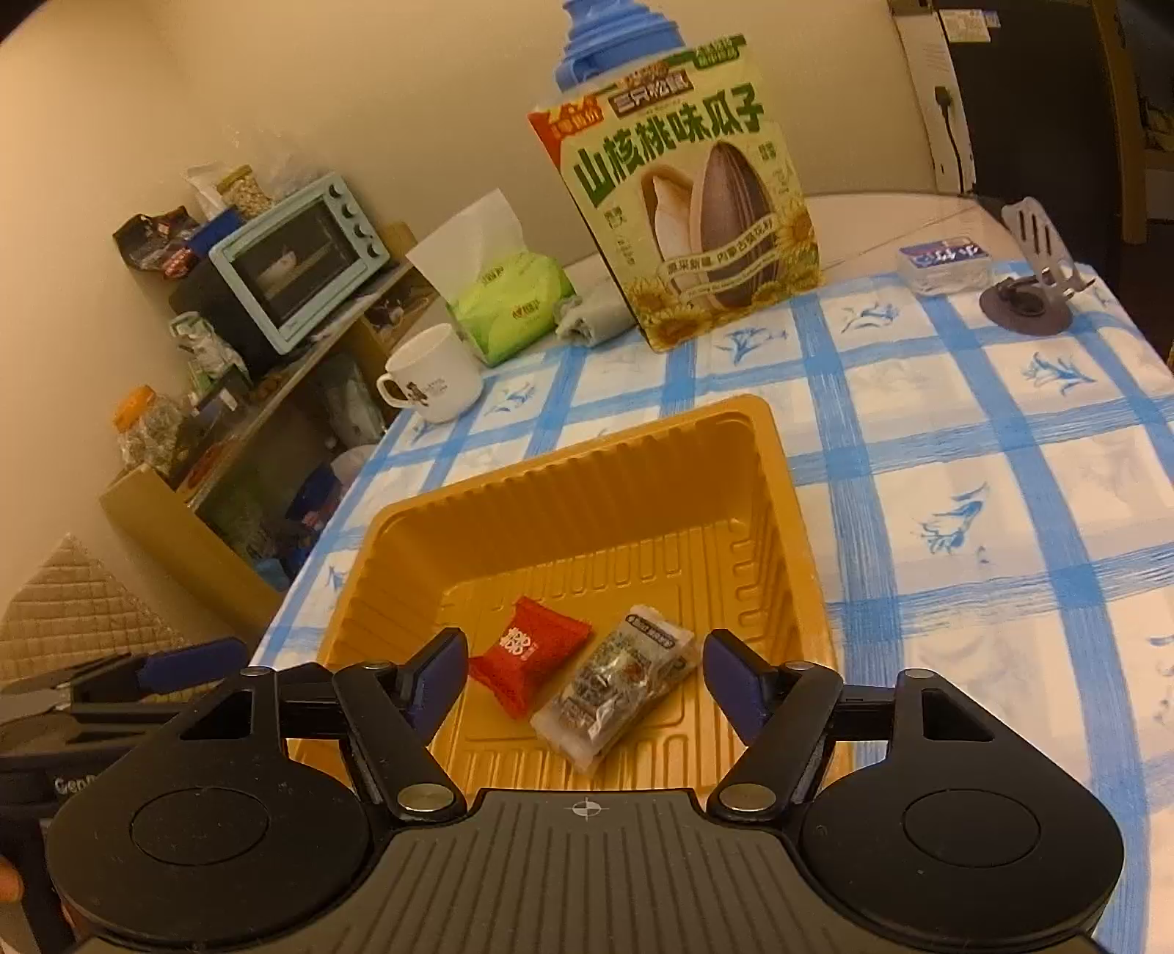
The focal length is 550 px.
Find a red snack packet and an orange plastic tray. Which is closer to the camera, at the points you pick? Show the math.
Red snack packet: at (527, 650), depth ~ 28.4 cm
Orange plastic tray: at (557, 485), depth ~ 33.0 cm
Compare the depths: 28.4 < 33.0
Answer: red snack packet
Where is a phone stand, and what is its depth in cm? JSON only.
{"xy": [1028, 287], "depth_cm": 33.1}
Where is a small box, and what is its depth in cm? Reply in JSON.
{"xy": [943, 261], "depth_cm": 36.3}
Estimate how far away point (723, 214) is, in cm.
40.8
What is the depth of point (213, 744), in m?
0.059
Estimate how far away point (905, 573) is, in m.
0.246
